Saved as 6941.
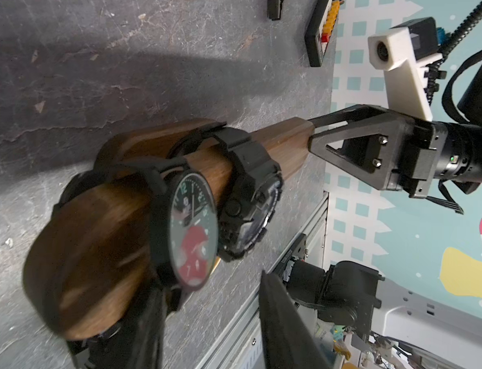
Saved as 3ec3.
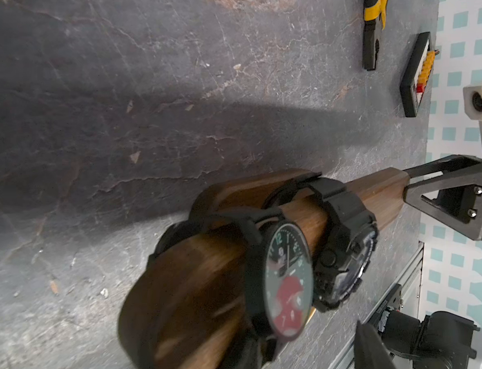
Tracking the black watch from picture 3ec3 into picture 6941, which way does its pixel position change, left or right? left
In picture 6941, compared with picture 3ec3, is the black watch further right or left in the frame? left
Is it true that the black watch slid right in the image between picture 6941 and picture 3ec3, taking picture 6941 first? yes
